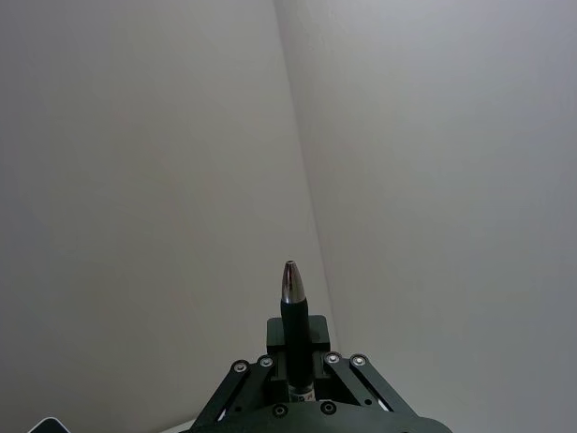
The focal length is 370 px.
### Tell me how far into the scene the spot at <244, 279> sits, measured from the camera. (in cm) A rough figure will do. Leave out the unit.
79

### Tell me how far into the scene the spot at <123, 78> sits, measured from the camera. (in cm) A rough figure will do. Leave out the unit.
67

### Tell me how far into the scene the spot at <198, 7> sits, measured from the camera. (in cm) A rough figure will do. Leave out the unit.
70

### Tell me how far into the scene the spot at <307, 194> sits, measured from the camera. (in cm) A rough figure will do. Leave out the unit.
83

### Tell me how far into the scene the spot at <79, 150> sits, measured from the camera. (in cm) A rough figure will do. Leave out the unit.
65

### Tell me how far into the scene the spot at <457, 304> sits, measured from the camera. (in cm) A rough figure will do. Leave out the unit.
47

